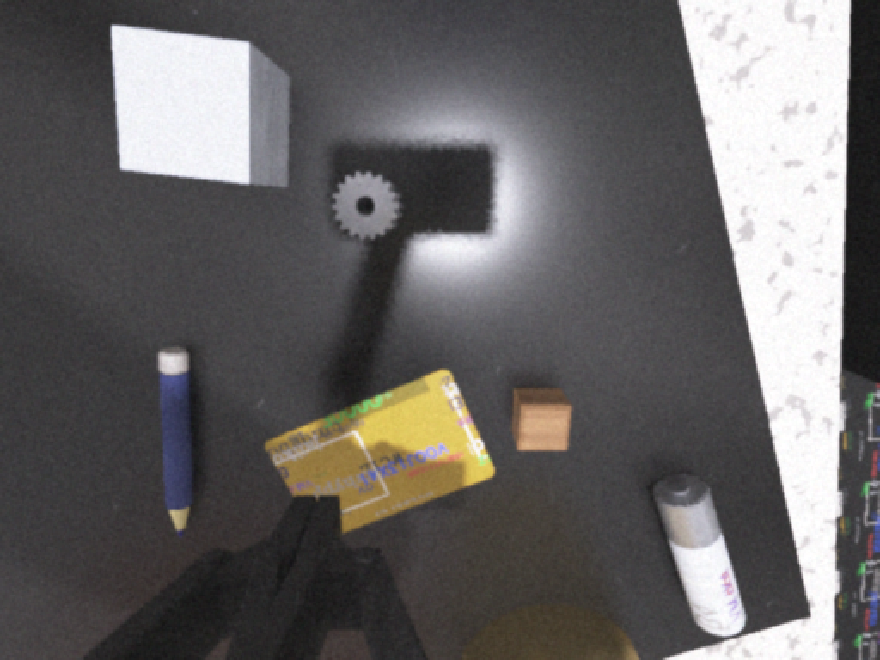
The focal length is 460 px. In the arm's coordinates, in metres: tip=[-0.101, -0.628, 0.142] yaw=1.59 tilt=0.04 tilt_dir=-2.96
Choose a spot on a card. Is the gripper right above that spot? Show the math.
Card: at (385, 451)
Spot straight below the gripper: (345, 451)
Error right in the picture ≈ 0.018 m
Error up in the picture ≈ 0.000 m
Picture right, in the arm's axes = (cos(yaw), sin(yaw)) = (cos(1.59), sin(1.59)) = (-0.019, 1.000)
Picture up, in the arm's axes = (-sin(yaw), cos(yaw)) = (-1.000, -0.019)
Move = error right * picture right + error up * picture up = 0.018 * (-0.019, 1.000) + 0.000 * (-1.000, -0.019) = (0.000, 0.018) m
Target = tip + move = (-0.101, -0.628) + (0.000, 0.018) = (-0.101, -0.610) m
Length of the move = sqrt(0.000^2 + 0.018^2) = 0.018 m
Lined up (within 0.02 m)? 0.018 < 0.02, so yes
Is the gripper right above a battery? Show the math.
Battery: at (700, 552)
Spot straight below the gripper: (345, 451)
Error right in the picture ≈ 0.147 m
Error up in the picture ≈ -0.036 m
Picture right, in the arm's axes = (cos(yaw), sin(yaw)) = (cos(1.59), sin(1.59)) = (-0.019, 1.000)
Picture up, in the arm's axes = (-sin(yaw), cos(yaw)) = (-1.000, -0.019)
Move = error right * picture right + error up * picture up = 0.147 * (-0.019, 1.000) + (-0.036) * (-1.000, -0.019) = (0.033, 0.148) m
Target = tip + move = (-0.101, -0.628) + (0.033, 0.148) = (-0.068, -0.480) m
Length of the move = sqrt(0.033^2 + 0.148^2) = 0.152 m
Lined up (within 0.02 m)? 0.152 >= 0.02, so no
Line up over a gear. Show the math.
Gear: at (382, 205)
Spot straight below the gripper: (345, 451)
Error right in the picture ≈ 0.023 m
Error up in the picture ≈ 0.102 m
Picture right, in the arm's axes = (cos(yaw), sin(yaw)) = (cos(1.59), sin(1.59)) = (-0.019, 1.000)
Picture up, in the arm's axes = (-sin(yaw), cos(yaw)) = (-1.000, -0.019)
Move = error right * picture right + error up * picture up = 0.023 * (-0.019, 1.000) + 0.102 * (-1.000, -0.019) = (-0.102, 0.021) m
Target = tip + move = (-0.101, -0.628) + (-0.102, 0.021) = (-0.203, -0.607) m
Length of the move = sqrt((-0.102)^2 + 0.021^2) = 0.104 m
Lined up before moving (within 0.02 m)? 0.104 >= 0.02, so no
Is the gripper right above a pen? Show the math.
Pen: at (176, 432)
Spot straight below the gripper: (345, 451)
Error right in the picture ≈ -0.065 m
Error up in the picture ≈ 0.014 m
Picture right, in the arm's axes = (cos(yaw), sin(yaw)) = (cos(1.59), sin(1.59)) = (-0.019, 1.000)
Picture up, in the arm's axes = (-sin(yaw), cos(yaw)) = (-1.000, -0.019)
Move = error right * picture right + error up * picture up = -0.065 * (-0.019, 1.000) + 0.014 * (-1.000, -0.019) = (-0.013, -0.065) m
Target = tip + move = (-0.101, -0.628) + (-0.013, -0.065) = (-0.114, -0.693) m
Length of the move = sqrt((-0.013)^2 + (-0.065)^2) = 0.066 m
Lined up (within 0.02 m)? 0.066 >= 0.02, so no
